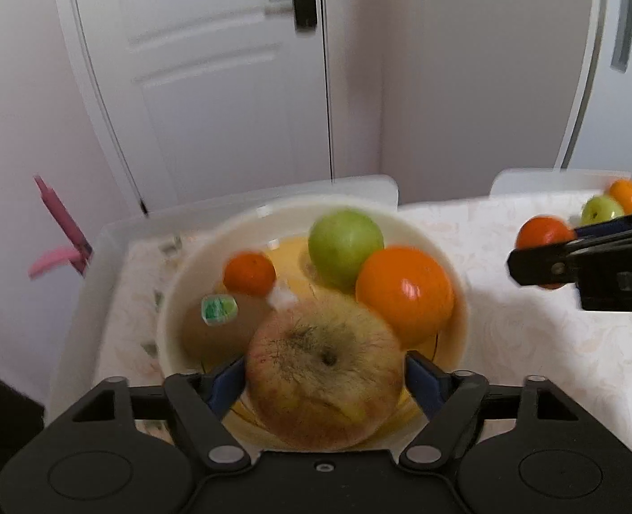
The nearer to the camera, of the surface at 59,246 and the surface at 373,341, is the surface at 373,341.
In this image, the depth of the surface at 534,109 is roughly 0.388m.
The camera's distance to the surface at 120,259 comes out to 0.267m.
